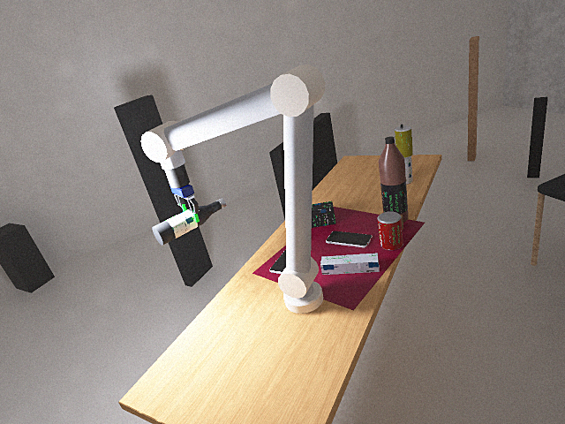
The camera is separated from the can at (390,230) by 4 feet.
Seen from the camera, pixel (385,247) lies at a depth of 4 feet.
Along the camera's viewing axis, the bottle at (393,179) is 4 feet out.
